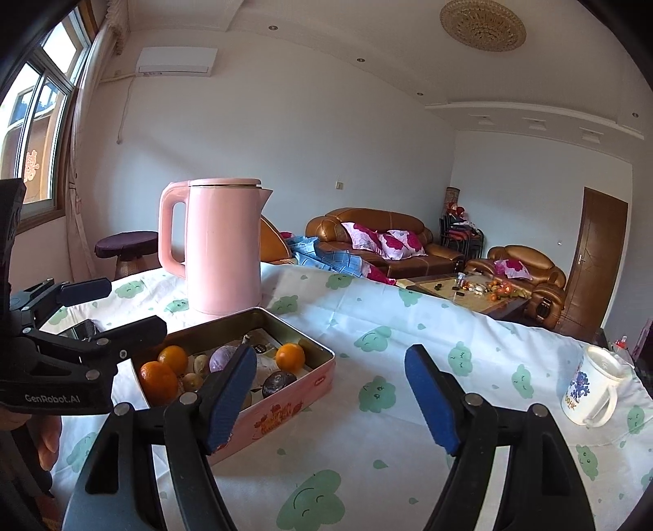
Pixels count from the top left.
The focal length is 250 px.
> From the camera, how far is pixel x=384, y=452? Answer in centimetres. Tell me briefly.
The depth is 19 centimetres.
> Along the viewing direction, how far away is pixel x=296, y=213? Answer in centimetres. Tell me briefly.
272 centimetres.
> which of the worktop near x=367, y=470 and pixel x=330, y=356 does the camera see from farther away
Tell me briefly.
Pixel x=330, y=356 sits farther back.
> how far is it pixel x=296, y=213 to the worktop near x=367, y=470
Answer in centimetres. Tell me briefly.
Straight line: 274 centimetres.
> Work out how far pixel x=514, y=189 is from the camera's viewpoint. Answer in centimetres. Tell me briefly.
Somewhere near 311 centimetres.
> Tell me the depth offset from pixel x=432, y=387 to pixel x=294, y=126. Answer in centimetres. Tell me briefly.
By about 226 centimetres.
> what depth is pixel x=513, y=186 at
Answer in centimetres. Tell me briefly.
I'd estimate 312 centimetres.
> need distance pixel x=384, y=452 to pixel x=514, y=189
Answer in centimetres. Tell me briefly.
451 centimetres
